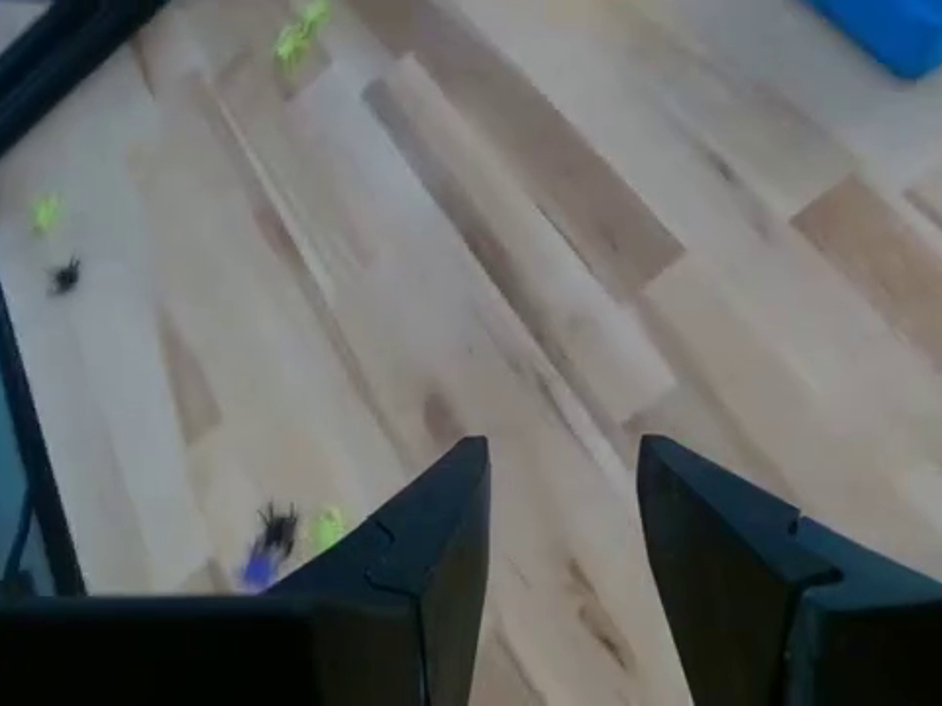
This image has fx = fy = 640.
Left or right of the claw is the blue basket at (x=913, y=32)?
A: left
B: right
B
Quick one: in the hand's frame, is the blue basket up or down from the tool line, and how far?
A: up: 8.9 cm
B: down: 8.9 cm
A
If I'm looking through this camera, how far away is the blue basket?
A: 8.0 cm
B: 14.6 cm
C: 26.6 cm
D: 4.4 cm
C
